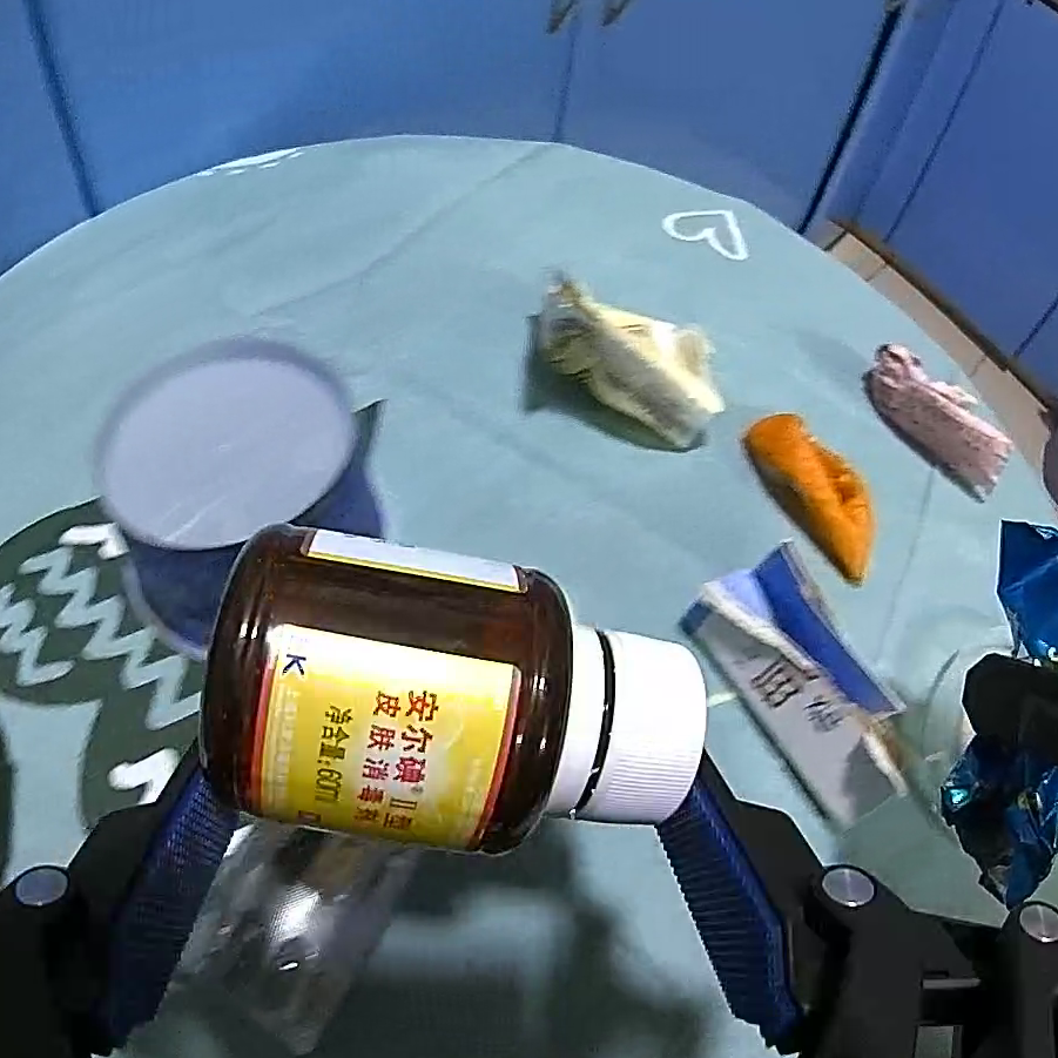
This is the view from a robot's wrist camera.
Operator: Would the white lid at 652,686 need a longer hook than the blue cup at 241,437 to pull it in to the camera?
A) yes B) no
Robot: B)
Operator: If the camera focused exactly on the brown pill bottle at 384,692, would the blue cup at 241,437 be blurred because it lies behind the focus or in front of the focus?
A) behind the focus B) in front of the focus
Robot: A)
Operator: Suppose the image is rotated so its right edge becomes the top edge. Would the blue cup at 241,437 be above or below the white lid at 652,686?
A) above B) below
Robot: B)
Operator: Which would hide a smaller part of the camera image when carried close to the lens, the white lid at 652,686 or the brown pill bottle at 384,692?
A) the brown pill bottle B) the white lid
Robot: B)
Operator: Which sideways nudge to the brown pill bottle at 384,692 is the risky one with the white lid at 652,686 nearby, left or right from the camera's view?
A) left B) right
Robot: B)
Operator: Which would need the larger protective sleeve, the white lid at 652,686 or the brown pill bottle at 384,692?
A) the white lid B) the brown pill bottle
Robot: B)
